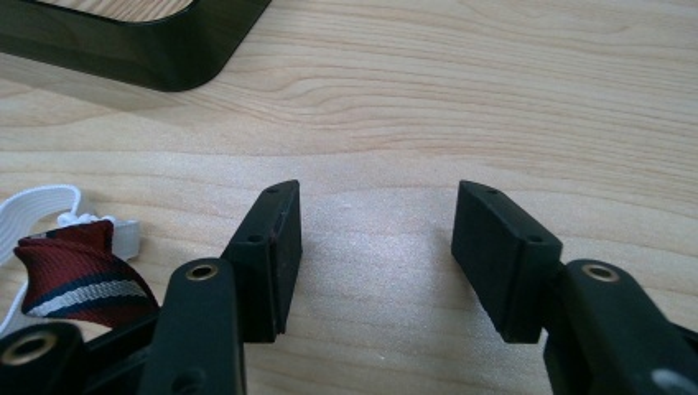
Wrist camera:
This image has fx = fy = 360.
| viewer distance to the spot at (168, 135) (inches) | 5.2 |
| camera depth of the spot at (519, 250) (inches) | 2.6 |
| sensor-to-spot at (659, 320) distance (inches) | 2.0 |
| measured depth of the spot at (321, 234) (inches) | 4.4 |
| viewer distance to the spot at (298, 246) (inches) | 3.9 |
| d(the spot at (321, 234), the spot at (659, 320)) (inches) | 3.2 |
